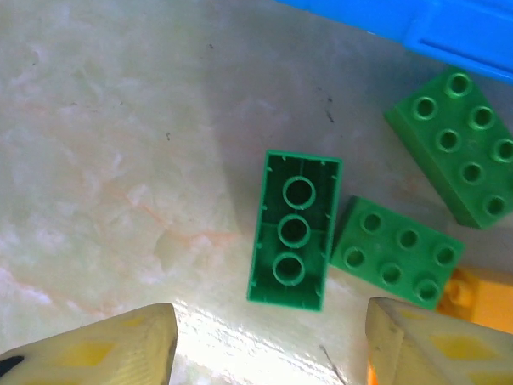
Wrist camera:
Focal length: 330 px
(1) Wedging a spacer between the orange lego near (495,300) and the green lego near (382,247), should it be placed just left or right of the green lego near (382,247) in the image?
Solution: Right
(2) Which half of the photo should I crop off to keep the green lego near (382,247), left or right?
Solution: Left
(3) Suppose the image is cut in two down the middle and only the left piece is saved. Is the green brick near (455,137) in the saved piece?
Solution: No
